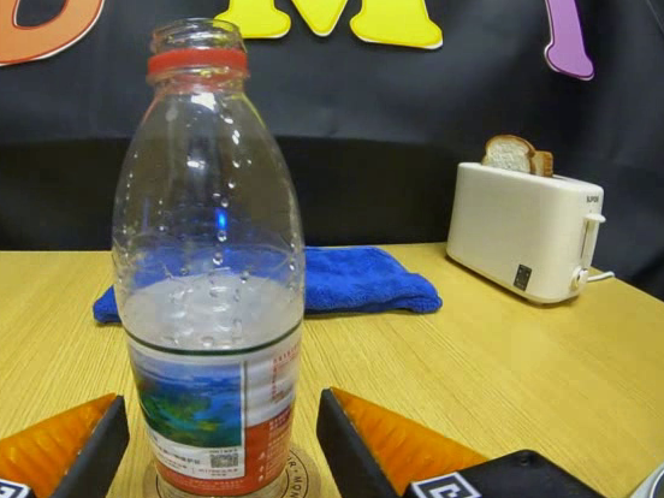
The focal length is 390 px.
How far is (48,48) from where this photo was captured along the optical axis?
358 millimetres

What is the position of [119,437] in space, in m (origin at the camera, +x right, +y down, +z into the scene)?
(-0.073, 0.081, 0.110)

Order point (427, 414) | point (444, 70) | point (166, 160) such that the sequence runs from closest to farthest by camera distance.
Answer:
1. point (166, 160)
2. point (427, 414)
3. point (444, 70)

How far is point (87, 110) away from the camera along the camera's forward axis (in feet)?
1.304

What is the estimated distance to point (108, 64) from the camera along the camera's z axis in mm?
389

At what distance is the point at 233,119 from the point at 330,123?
429mm

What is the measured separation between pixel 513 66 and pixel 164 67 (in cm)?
67.2

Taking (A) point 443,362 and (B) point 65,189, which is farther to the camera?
(B) point 65,189

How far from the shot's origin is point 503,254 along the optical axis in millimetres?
436

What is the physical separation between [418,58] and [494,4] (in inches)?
9.89

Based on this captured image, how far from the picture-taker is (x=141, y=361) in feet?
0.326

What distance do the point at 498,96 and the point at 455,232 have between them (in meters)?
0.290

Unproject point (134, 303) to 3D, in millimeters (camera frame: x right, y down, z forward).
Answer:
(-54, 18, 96)

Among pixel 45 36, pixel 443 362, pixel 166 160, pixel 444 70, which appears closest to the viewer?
pixel 166 160

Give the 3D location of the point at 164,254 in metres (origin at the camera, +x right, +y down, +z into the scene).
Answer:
(-0.043, 0.002, 0.092)

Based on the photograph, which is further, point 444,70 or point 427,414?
point 444,70

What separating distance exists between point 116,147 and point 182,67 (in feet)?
1.366

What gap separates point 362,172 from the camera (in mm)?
537

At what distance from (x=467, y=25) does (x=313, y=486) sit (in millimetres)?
697

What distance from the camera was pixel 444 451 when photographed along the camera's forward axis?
101mm

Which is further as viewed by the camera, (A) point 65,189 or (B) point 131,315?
(A) point 65,189

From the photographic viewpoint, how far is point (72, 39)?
1.198ft

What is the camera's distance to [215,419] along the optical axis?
0.103 metres
